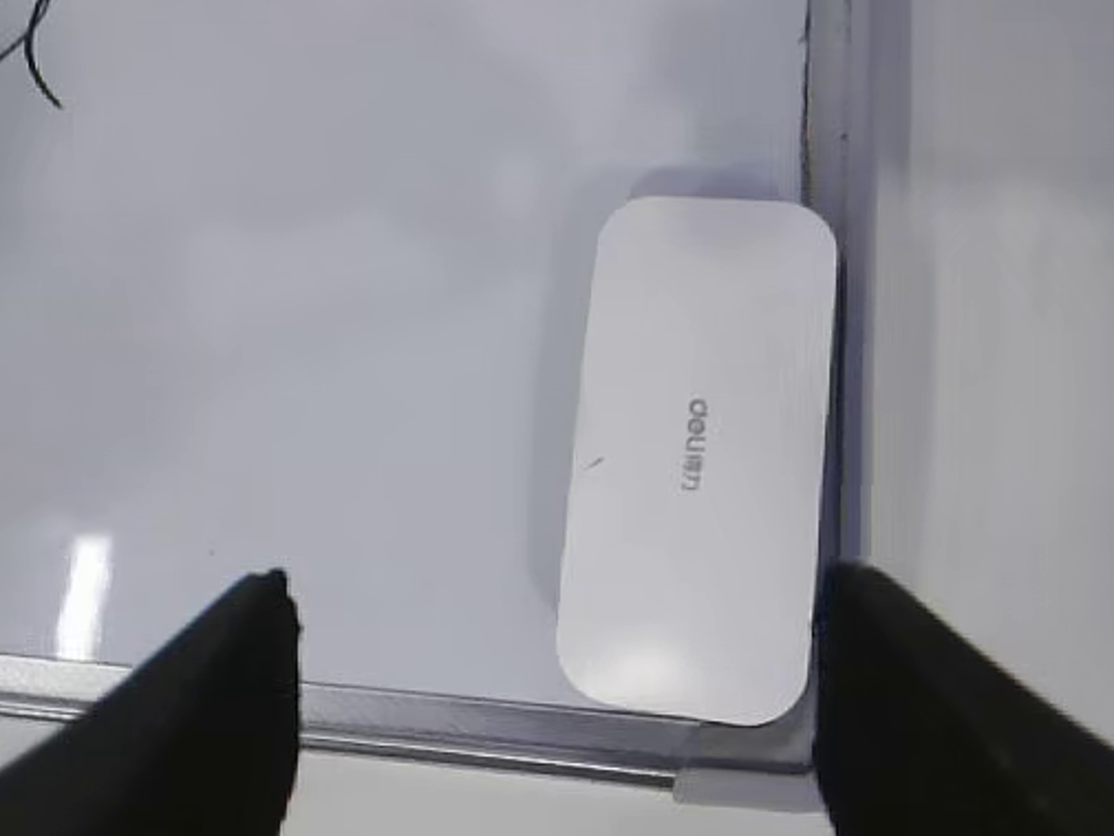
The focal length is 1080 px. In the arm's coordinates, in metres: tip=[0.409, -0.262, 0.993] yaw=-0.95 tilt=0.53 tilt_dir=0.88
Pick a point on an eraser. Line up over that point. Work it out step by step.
Eraser: at (700, 484)
Going straight down, the gripper lands at: (630, 563)
Error right in the image ≈ 0.018 m
Error up in the image ≈ 0.019 m
Image right, in the arm's axes = (cos(yaw), sin(yaw)) = (cos(-0.95), sin(-0.95)) = (0.582, -0.813)
Image up, in the arm's axes = (-sin(yaw), cos(yaw)) = (0.813, 0.582)
Move = error right × image right + error up × image up = 0.018 × (0.582, -0.813) + 0.019 × (0.813, 0.582) = (0.026, -0.004) m
New position = tip + move = (0.409, -0.262) + (0.026, -0.004) = (0.435, -0.266) m
Distance to move = √(0.026² + (-0.004)²) = 0.026 m
Lined up before the move (within 0.02 m)? 0.026 ≥ 0.02, so no
